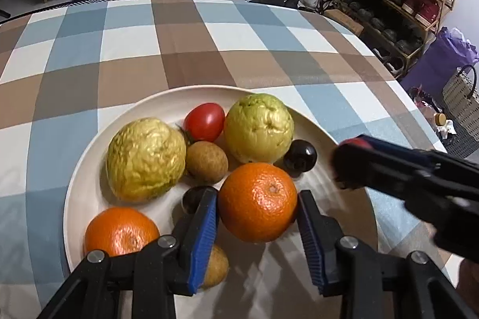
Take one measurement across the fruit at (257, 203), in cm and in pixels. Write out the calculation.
Actual span ~ 4.3 cm
Edges: (257, 162), (257, 242)
Apparent span = 242 - 162 = 80 px
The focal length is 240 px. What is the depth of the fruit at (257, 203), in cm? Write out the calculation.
Distance = focal length * actual span / apparent span = 240 * 4.3 / 80 = 12.9 cm
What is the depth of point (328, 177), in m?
0.208
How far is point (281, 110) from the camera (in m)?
0.177
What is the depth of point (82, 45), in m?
0.227
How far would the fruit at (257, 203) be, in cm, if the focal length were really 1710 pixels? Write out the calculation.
Distance = focal length * actual span / apparent span = 1710 * 4.3 / 80 = 91.9 cm
